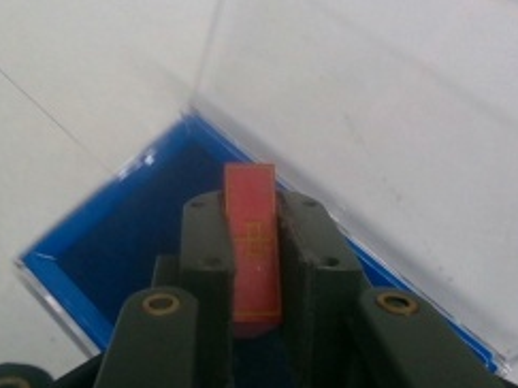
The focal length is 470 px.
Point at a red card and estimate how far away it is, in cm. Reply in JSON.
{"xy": [252, 254], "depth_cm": 9.3}
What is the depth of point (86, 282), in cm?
15.3
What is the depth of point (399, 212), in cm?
17.6
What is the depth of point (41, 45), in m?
0.216
